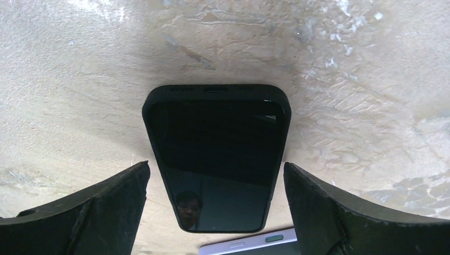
| distance from fingertips to the black phone case near [167, 93] | 6.0 cm |
